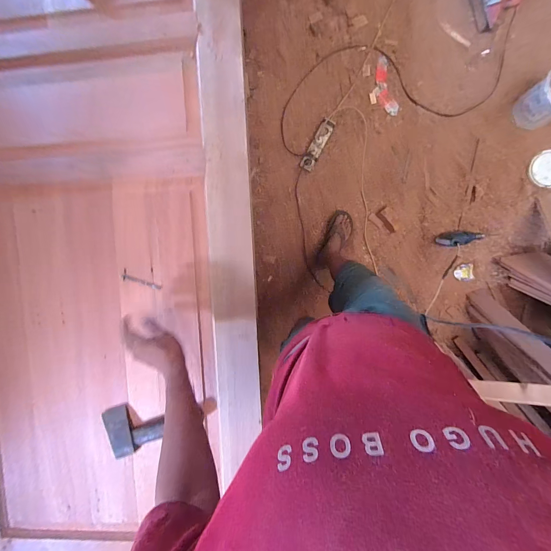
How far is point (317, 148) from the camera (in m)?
1.391
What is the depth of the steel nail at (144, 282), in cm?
69.9
